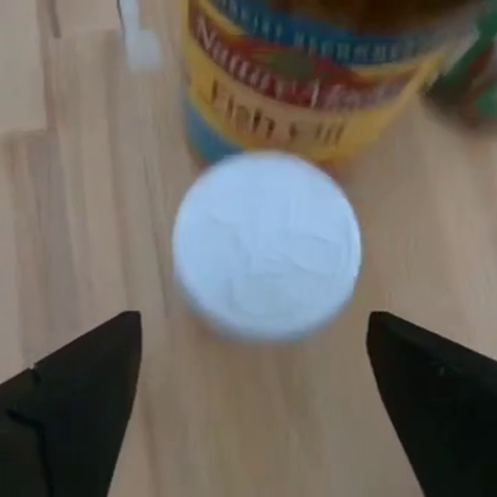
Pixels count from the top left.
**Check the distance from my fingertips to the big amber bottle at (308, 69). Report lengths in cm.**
around 5.9 centimeters

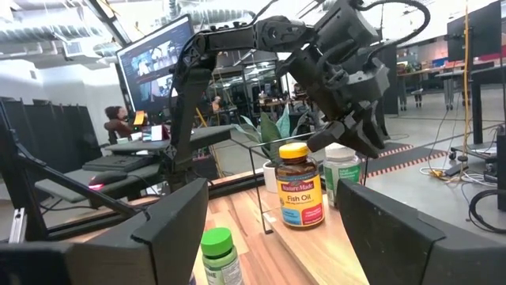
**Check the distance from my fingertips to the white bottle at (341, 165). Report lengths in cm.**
around 36.1 centimeters

